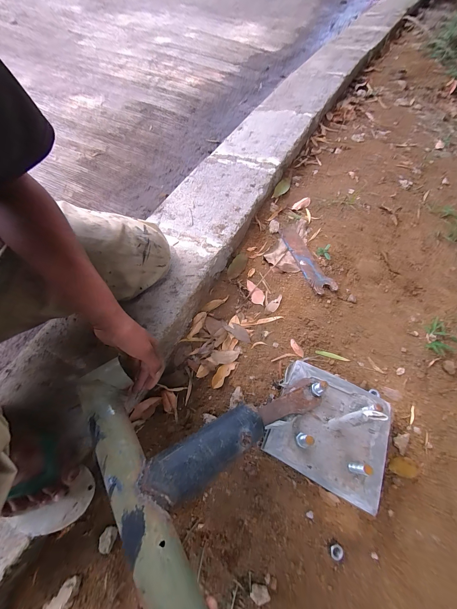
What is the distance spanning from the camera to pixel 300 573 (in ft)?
1.38

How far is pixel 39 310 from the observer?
1.385 ft

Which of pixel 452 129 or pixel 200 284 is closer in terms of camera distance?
pixel 200 284

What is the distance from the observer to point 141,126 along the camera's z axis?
3.391 feet

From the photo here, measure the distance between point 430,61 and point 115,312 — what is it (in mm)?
2046

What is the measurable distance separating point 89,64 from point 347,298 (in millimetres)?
1709

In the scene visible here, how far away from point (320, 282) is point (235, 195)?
36.3cm

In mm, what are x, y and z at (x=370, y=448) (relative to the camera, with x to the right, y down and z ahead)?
(263, 266, 447)

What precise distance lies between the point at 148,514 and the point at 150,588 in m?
0.06

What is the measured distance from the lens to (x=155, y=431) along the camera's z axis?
0.52 meters

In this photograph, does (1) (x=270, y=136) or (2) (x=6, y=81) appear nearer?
(2) (x=6, y=81)

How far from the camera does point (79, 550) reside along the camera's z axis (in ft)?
1.36

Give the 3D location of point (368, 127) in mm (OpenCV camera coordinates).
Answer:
(590, -747, 1018)

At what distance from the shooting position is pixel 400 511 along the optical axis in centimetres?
47.2

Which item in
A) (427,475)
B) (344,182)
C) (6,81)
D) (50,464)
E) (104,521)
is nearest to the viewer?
(6,81)

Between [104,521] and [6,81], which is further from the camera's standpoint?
[104,521]

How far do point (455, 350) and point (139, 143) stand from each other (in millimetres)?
1256

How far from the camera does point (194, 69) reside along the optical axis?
4.153 ft

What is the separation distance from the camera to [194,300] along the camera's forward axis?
0.60 m

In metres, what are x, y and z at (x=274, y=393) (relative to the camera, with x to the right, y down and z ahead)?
(0.105, 0.203, 0.550)

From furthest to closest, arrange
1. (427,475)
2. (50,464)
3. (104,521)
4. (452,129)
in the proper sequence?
1. (452,129)
2. (427,475)
3. (104,521)
4. (50,464)

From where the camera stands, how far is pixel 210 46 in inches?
54.26

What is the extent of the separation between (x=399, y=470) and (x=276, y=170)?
2.825 feet
